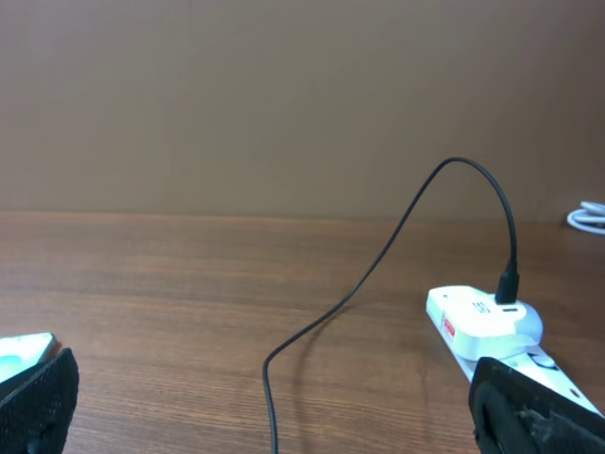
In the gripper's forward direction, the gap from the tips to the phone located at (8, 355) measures 8.4 inches.
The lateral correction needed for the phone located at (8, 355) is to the left.
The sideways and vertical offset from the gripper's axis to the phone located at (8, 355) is 9.6 inches left and 7.4 inches down.
